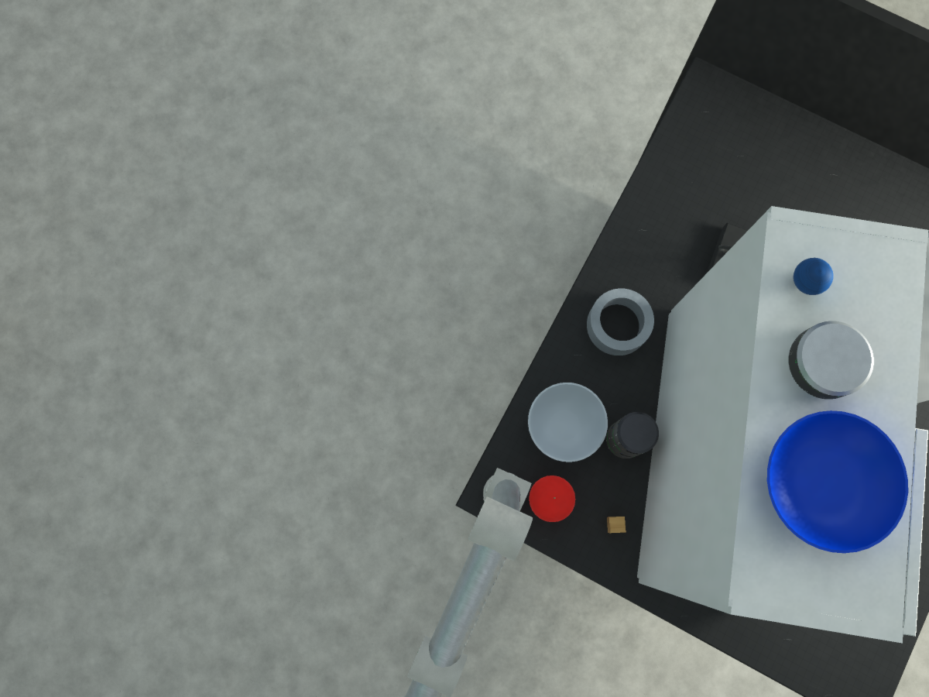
> depth of the can located at (632, 435)
Tell me briefly.
I'd estimate 139 cm.
> What distance separates the bowl located at (838, 482) from the camera? Tell me briefly.
Close to 98 cm.
> Distance of the can located at (632, 435) relative to the bowl located at (838, 482)? Tell me briefly.
44 cm or so.
> What's the depth of pixel (570, 353) in this frame? Tell me briefly.
Around 154 cm.
> From where this photo was taken, how far away is pixel (909, 626)? Tell me briefly.
Pixel (909, 626) sits about 95 cm away.
> From pixel (909, 626), how far is pixel (429, 244)? Tell me briefly.
They're about 175 cm apart.
> Is pixel (672, 383) more distant from the camera than 59 cm? True or false?
true
